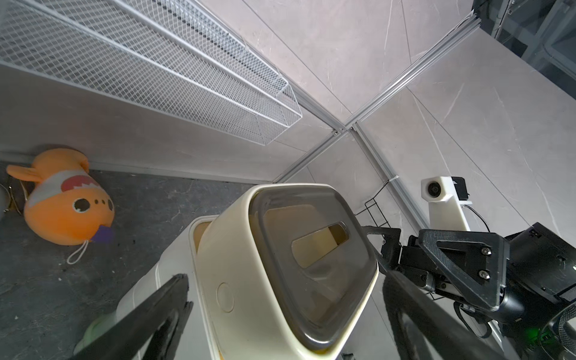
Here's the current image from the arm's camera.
Q1. distance from camera to the orange fish toy @ (66, 205)?
A1. 33.0 cm.

Q2. Need depth of pixel (422, 53) from the camera.
A2. 70.5 cm.

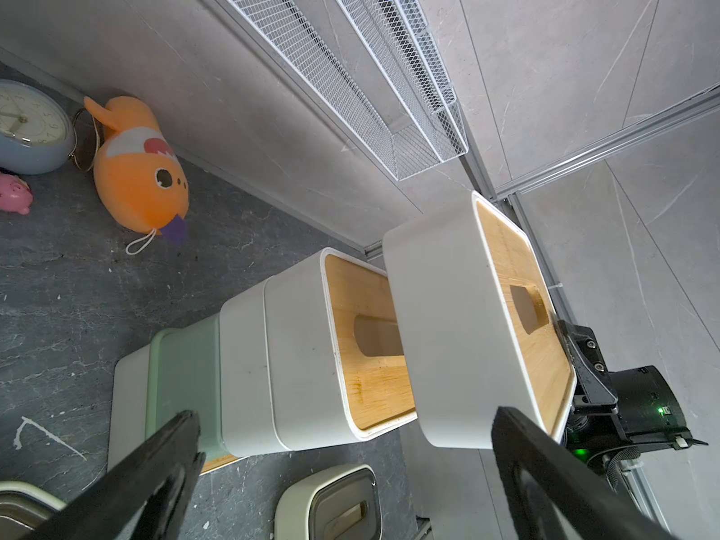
Q3. distance from camera to the clock @ (13, 124)?
A3. 28.8 cm.

Q4. Need depth of pixel (441, 500) from the camera.
A4. 82.5 cm.

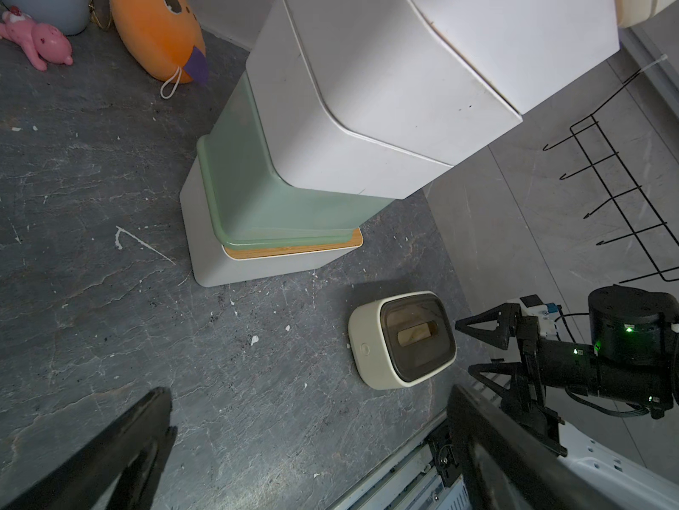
Q5. distance from camera to the orange fish toy @ (158, 40)?
A5. 31.4 cm.

Q6. Need depth of pixel (387, 257) from the camera.
A6. 61.1 cm.

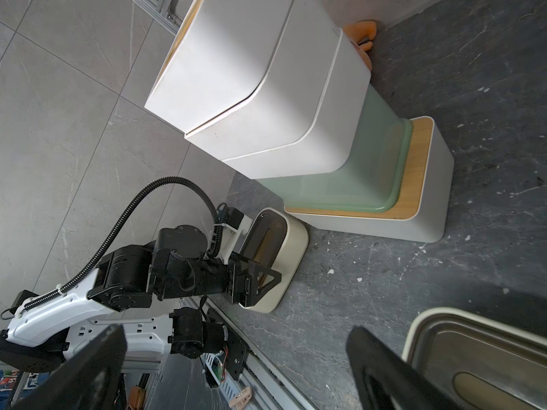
Q7. distance from camera to the dark-brown lid @ (271, 232)?
A7. 48.1 cm.

Q8. Need depth of pixel (365, 128) from the camera.
A8. 26.5 cm.

